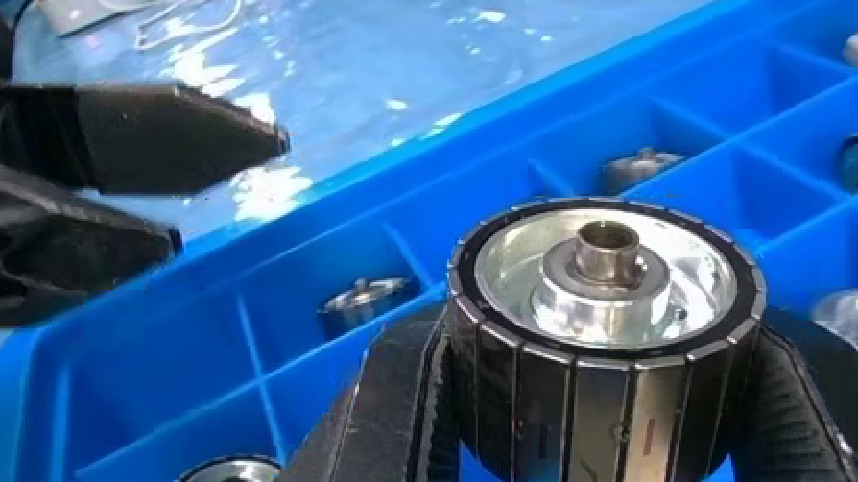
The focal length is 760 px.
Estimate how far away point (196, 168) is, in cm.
18.4
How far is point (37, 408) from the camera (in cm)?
21.3
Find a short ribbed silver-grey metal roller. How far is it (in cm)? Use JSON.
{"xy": [603, 315], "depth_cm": 7.9}
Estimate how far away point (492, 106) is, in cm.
26.9
